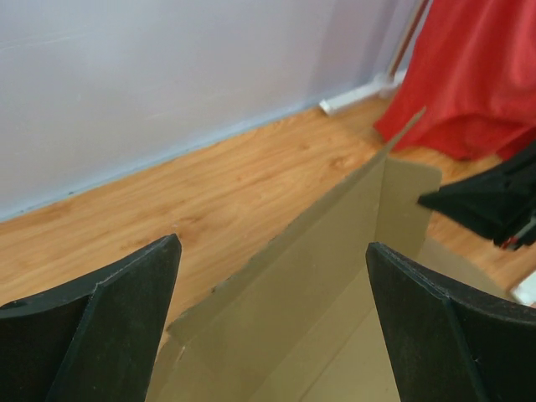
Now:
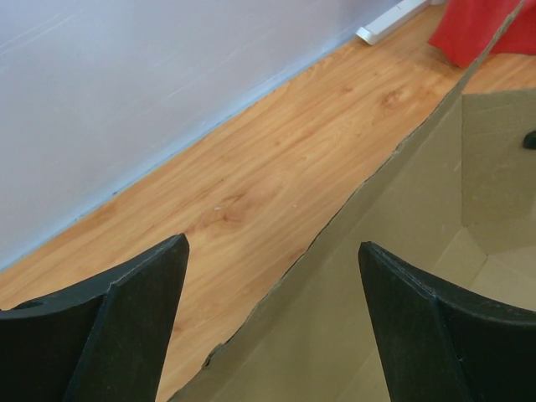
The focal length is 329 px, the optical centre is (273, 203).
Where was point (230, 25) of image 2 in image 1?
[220, 72]
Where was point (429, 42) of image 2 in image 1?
[373, 125]
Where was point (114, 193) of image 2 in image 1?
[71, 192]
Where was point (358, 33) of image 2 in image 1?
[320, 103]
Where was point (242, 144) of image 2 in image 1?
[207, 173]
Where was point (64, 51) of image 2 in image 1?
[70, 57]
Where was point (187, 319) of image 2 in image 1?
hidden
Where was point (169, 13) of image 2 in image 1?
[172, 50]
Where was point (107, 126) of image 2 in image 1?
[86, 129]
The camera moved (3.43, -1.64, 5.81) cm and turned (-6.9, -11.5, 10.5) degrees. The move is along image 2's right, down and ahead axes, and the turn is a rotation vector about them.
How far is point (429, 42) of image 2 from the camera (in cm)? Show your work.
Match in image 1: (373, 125)
Lens distortion: small
Without the rotation = (373, 125) rotated by (6.9, 11.5, -10.5) degrees = (434, 47)
Parallax in x = 434 − 429 = 5 px, too small to triangulate
Depth by eye ≈ 50.3 cm
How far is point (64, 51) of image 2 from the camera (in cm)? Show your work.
Match in image 1: (70, 57)
Lens distortion: small
Without the rotation = (70, 57) rotated by (6.9, 11.5, -10.5) degrees = (120, 58)
Parallax in x = 120 − 64 = 56 px
Pixels from centre = 120 − 273 = -153 px
Depth = (focal length × move right − pixels from centre × move ahead) ÷ parallax = (329 × 3.43 − (-153) × 5.81) ÷ 56 = (1128.47 − (-888.93)) ÷ 56 = 2017.4 ÷ 56 = 36.0 cm
